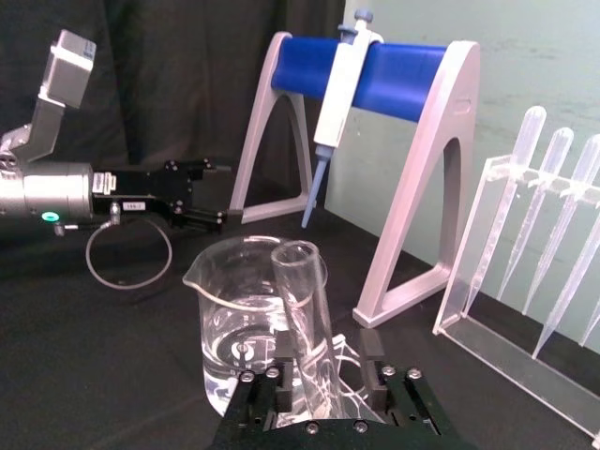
From where the camera stands, is the spot at (x=233, y=343) or the spot at (x=171, y=154) closer? Answer: spot at (x=233, y=343)
What's the z-distance of the spot at (x=37, y=151) from the camera, in inches? Answer: 12.3
Next, the distance between the spot at (x=233, y=343) and the spot at (x=171, y=154). In inches, please. Answer: 27.2
Tell which is farther away: the spot at (x=352, y=328) or the spot at (x=539, y=276). Answer: spot at (x=352, y=328)
